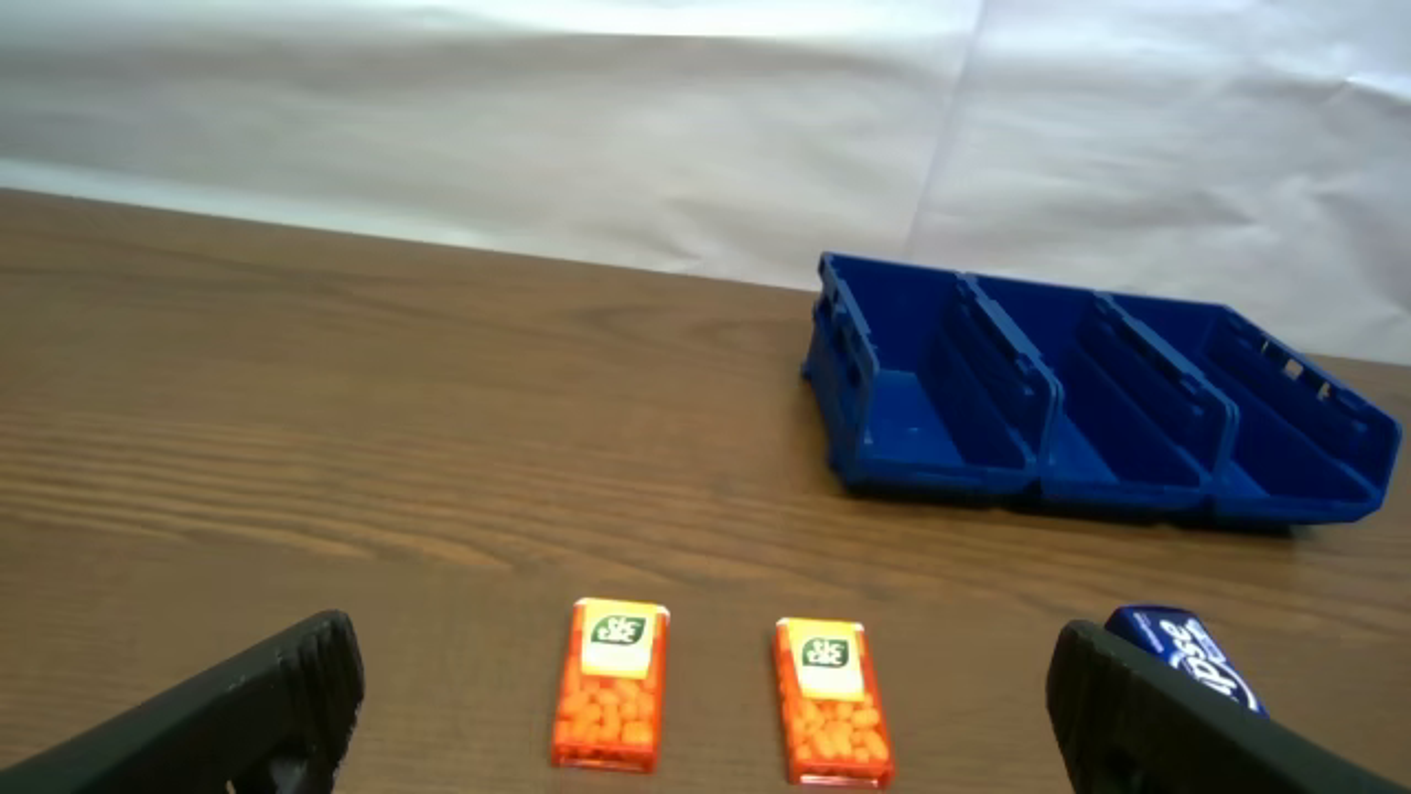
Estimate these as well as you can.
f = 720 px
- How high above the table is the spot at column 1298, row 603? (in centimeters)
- Relative to the table, the height of the spot at column 1298, row 603 is 0.0 centimetres.
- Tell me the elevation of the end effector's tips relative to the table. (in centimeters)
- The tool tip's height over the table is 16.5 centimetres.
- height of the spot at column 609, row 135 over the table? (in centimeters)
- Measured up from the table, the spot at column 609, row 135 is at 10.7 centimetres.
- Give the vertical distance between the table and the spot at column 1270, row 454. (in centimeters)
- Relative to the table, the height of the spot at column 1270, row 454 is 2.5 centimetres.
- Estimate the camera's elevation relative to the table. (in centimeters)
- The lens's height over the table is 24.7 centimetres.
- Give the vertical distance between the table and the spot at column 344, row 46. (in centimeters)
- Relative to the table, the height of the spot at column 344, row 46 is 14.4 centimetres.
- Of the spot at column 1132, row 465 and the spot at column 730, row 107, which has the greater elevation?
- The one that's higher is the spot at column 730, row 107.
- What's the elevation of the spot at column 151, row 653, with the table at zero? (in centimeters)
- Relative to the table, the height of the spot at column 151, row 653 is 0.0 centimetres.
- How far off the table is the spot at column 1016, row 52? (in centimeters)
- Measured up from the table, the spot at column 1016, row 52 is at 20.7 centimetres.
